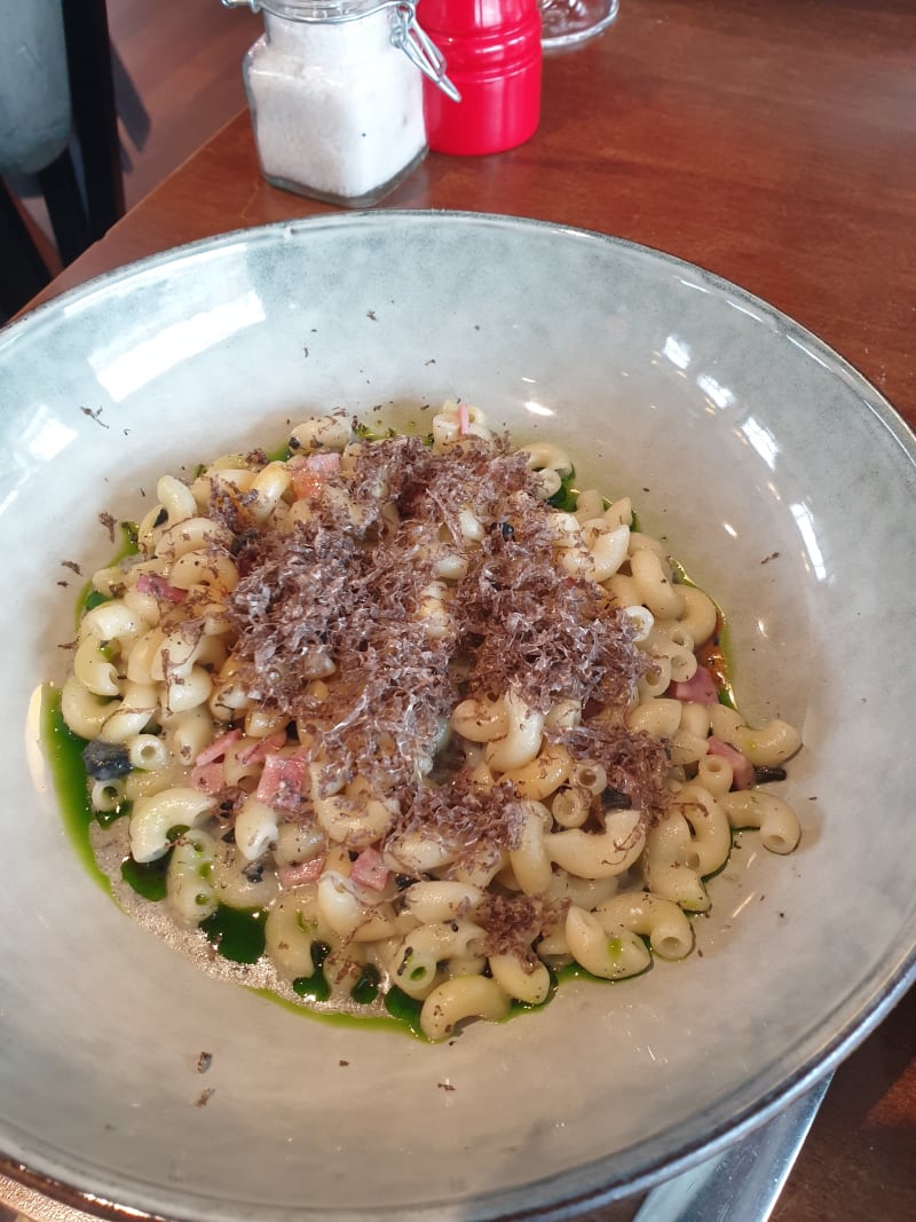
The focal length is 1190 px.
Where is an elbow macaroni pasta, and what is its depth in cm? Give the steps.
Position in the image: (348, 824)
Edge pixels: (79, 646), (788, 849)
Span in pixels = √((788 - 79)² + (849 - 646)²) = 737 px
Actual span ≈ 16.0 cm
Depth = focal length · actual span / span in pixels = 1190 · 16.0 / 737 = 25.8 cm
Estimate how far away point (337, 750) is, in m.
0.252
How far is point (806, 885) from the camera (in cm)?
23.2
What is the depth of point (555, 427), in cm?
31.4
